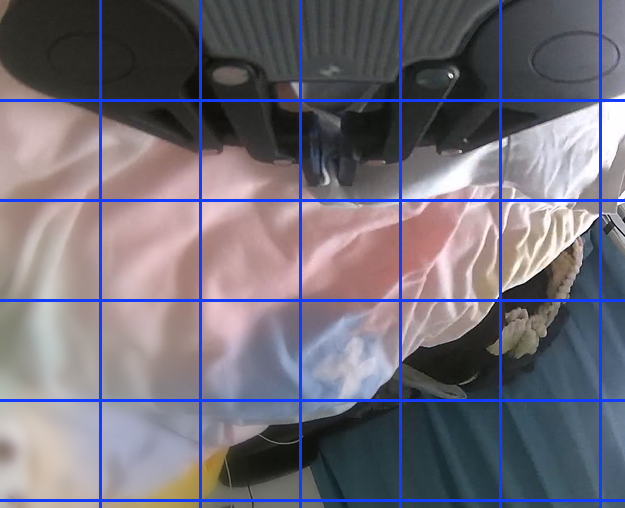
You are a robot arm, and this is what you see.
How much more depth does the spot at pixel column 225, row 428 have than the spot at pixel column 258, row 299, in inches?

Roughly 8.2 inches

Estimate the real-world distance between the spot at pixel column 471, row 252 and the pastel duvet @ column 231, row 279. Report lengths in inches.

Roughly 8.1 inches

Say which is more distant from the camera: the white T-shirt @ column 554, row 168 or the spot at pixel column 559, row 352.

The spot at pixel column 559, row 352

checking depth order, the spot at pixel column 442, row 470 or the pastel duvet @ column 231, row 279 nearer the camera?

The pastel duvet @ column 231, row 279

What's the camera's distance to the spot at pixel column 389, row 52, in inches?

Roughly 2.0 inches

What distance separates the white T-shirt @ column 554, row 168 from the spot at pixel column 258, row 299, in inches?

Roughly 8.1 inches

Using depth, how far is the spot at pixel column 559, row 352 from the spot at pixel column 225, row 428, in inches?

Roughly 52.2 inches

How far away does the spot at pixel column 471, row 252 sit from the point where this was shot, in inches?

Roughly 11.0 inches

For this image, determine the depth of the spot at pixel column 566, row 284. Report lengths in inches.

Roughly 36.0 inches

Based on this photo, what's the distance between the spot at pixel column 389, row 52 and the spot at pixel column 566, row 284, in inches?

Roughly 47.4 inches

